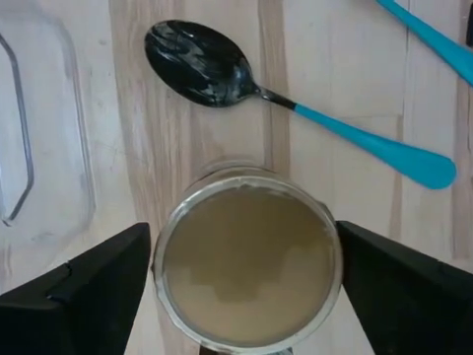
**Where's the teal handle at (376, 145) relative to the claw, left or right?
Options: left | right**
right

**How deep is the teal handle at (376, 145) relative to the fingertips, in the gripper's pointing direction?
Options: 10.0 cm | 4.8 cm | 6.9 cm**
10.0 cm

